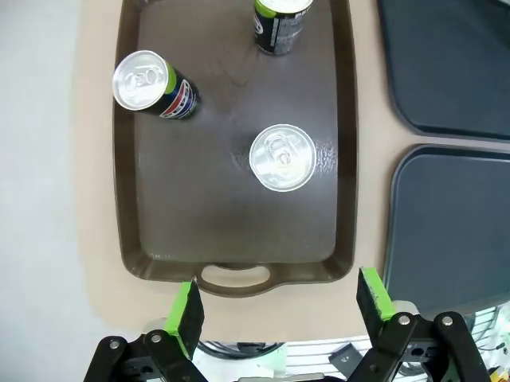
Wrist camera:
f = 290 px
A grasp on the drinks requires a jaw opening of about 2 inches.
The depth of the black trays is 14 inches.
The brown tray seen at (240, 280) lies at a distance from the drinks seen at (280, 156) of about 8 inches.
